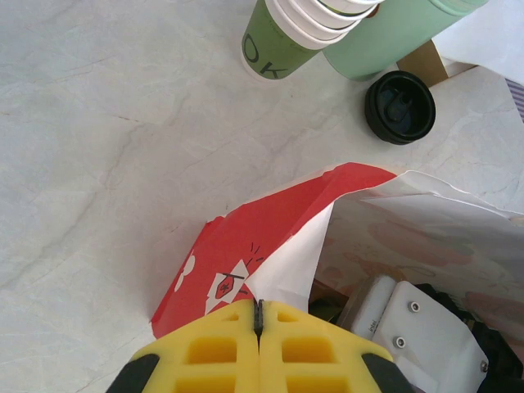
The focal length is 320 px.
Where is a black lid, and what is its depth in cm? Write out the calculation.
Pixel: (401, 110)
Edges: (383, 76), (415, 140)
Span in pixels = √((415 - 383)² + (140 - 76)²) = 72 px
Real span ≈ 8.7 cm
Depth = focal length × real span / span in pixels = 320 × 8.7 / 72 = 38.7 cm
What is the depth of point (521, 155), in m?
0.528
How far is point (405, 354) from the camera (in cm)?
15.4
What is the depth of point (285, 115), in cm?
36.8
